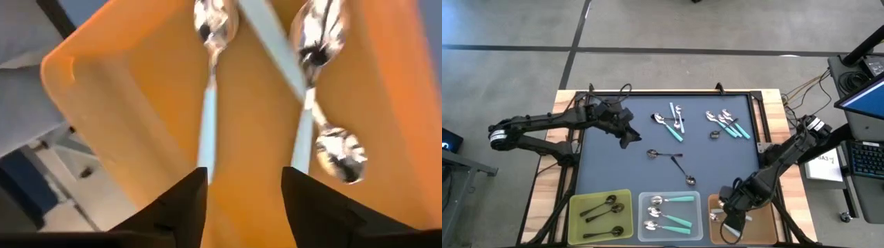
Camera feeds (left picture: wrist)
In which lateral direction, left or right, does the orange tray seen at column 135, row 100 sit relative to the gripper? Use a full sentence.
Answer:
In the photo, the orange tray seen at column 135, row 100 is found to the left of the gripper.
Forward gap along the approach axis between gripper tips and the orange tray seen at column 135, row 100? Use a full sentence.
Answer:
Only counting the approach direction, the orange tray seen at column 135, row 100 is forward of the fingertip plane by 4.4 inches.
